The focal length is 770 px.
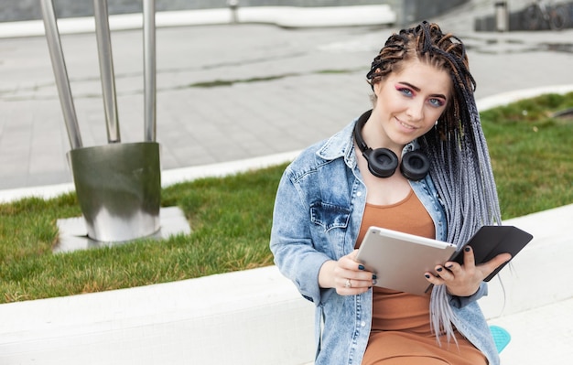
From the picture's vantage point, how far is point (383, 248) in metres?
1.89

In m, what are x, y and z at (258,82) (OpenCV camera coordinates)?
(-0.38, -1.34, 10.41)

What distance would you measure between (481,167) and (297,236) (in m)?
0.57

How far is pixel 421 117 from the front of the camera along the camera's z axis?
6.84 feet

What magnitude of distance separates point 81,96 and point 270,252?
6.44 metres

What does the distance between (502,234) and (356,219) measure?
404mm

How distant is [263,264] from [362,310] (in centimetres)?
147

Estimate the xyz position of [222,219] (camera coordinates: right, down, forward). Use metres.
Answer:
(-0.36, 0.21, 4.37)

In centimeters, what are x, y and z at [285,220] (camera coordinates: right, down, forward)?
(0, 11, 218)

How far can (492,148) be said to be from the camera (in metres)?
5.94

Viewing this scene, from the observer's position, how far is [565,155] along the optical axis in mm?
5633

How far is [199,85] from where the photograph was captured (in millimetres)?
10148

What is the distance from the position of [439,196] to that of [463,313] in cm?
37

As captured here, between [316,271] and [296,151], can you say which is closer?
[316,271]

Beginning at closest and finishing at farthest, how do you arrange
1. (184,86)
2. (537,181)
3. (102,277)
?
1. (102,277)
2. (537,181)
3. (184,86)

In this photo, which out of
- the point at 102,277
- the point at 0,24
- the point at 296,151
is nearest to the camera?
the point at 102,277

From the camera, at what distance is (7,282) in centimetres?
345

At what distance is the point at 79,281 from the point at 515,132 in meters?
4.38

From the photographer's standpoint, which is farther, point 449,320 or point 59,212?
point 59,212

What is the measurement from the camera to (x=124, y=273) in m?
3.46

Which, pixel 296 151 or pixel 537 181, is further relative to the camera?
pixel 296 151

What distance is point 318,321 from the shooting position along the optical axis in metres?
2.32

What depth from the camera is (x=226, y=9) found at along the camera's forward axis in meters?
18.8
